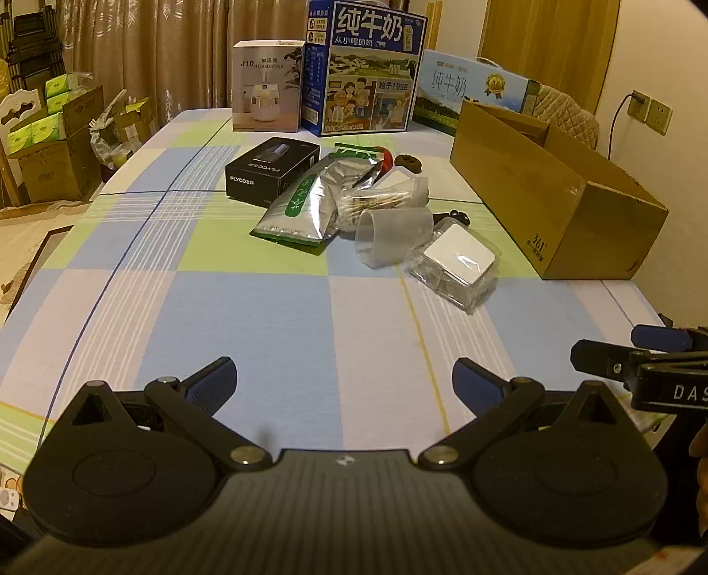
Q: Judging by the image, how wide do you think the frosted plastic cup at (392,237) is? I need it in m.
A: 0.075 meters
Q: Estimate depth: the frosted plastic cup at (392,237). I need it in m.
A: 0.304 meters
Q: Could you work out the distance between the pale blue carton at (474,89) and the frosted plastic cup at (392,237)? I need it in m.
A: 0.556 meters
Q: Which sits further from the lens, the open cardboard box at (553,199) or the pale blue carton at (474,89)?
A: The pale blue carton
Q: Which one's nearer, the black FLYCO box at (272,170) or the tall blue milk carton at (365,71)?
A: The black FLYCO box
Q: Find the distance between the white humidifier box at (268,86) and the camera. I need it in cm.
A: 52.7 centimeters
